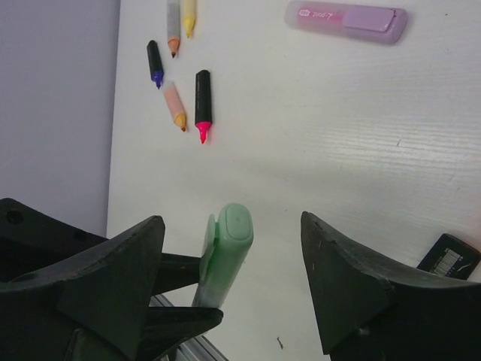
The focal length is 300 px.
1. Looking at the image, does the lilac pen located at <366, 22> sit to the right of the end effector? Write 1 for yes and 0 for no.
1
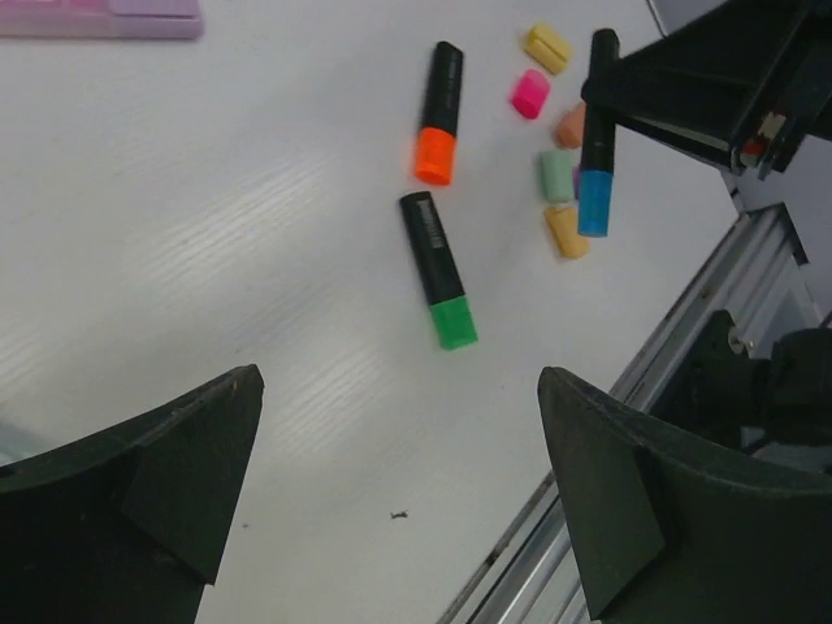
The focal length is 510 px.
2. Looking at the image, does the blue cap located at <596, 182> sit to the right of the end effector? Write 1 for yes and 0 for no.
1
